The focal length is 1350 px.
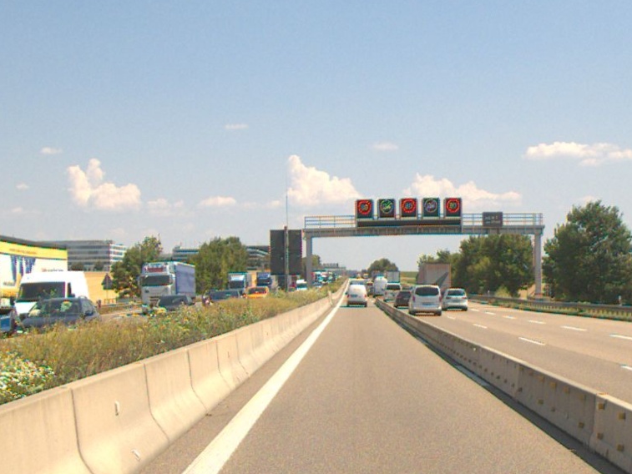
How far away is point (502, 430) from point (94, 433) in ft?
20.0

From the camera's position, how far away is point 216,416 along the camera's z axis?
16.7 metres

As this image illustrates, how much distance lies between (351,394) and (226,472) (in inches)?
356

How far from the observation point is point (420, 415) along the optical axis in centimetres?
1692

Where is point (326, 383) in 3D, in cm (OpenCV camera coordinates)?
(17, 237, 2280)

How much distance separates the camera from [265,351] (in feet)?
96.8

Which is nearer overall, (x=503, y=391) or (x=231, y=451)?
(x=231, y=451)

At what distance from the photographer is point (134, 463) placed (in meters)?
11.2

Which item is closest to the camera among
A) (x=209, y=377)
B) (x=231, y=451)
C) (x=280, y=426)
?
(x=231, y=451)

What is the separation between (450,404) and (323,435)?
455cm

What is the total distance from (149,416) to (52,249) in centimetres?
5222

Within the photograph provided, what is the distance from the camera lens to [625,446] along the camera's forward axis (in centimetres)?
1179

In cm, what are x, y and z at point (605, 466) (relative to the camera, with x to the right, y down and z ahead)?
(262, 197, 1200)

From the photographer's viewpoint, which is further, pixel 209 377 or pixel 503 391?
pixel 503 391

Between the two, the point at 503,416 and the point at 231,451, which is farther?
the point at 503,416

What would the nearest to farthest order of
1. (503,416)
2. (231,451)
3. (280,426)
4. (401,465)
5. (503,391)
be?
1. (401,465)
2. (231,451)
3. (280,426)
4. (503,416)
5. (503,391)

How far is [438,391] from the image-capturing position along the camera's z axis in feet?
68.3

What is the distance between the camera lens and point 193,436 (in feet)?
47.2

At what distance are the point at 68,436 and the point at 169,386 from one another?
5.18 metres

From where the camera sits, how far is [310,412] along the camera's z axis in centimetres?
1732

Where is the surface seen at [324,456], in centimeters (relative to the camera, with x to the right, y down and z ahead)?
(8, 198, 1268)

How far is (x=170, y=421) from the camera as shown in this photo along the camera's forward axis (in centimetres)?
1417

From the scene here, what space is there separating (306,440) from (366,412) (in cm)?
330
